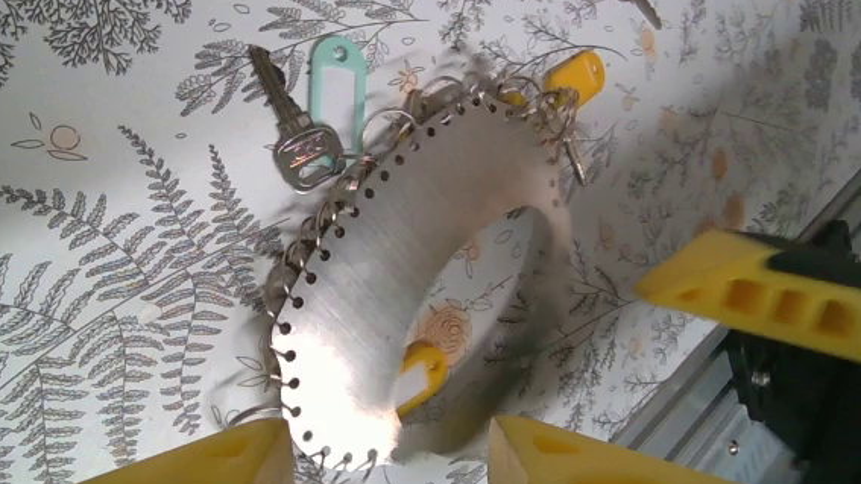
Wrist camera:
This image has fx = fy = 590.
Input: How should the TCP move, along its own three axes, to reach the silver key at (309, 154)?
Output: The move is 28 mm to the left, 2 mm up and 135 mm forward.
